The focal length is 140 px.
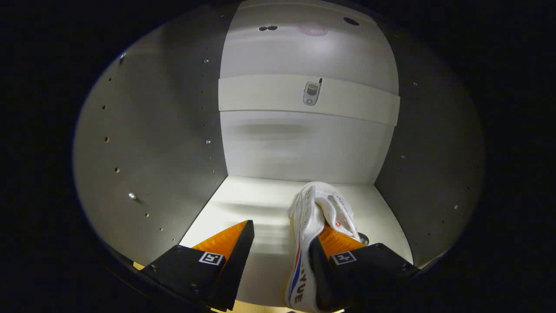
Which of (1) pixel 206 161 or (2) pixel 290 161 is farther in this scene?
(2) pixel 290 161

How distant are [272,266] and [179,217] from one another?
0.454 ft

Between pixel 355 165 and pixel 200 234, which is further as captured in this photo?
pixel 355 165

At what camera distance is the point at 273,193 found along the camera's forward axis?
255 mm

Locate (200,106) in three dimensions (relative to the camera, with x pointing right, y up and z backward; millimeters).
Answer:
(-120, 94, -172)

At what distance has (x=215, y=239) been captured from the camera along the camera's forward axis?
3.77 inches

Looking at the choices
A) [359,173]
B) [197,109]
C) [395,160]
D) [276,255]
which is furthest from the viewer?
[359,173]

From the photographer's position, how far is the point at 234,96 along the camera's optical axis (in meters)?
0.21

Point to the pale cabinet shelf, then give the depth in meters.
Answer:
[256, 204], 0.226 meters

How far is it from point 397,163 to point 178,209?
0.36 meters

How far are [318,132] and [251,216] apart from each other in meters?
0.19

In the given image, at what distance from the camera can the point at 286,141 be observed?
0.814ft

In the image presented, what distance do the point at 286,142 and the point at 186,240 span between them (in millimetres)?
245

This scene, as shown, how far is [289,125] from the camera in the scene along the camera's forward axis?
0.23 meters

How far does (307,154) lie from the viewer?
258 millimetres

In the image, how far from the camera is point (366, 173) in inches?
10.48

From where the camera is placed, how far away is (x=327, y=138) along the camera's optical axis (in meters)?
0.24

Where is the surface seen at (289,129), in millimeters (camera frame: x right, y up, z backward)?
(13, 63, -236)
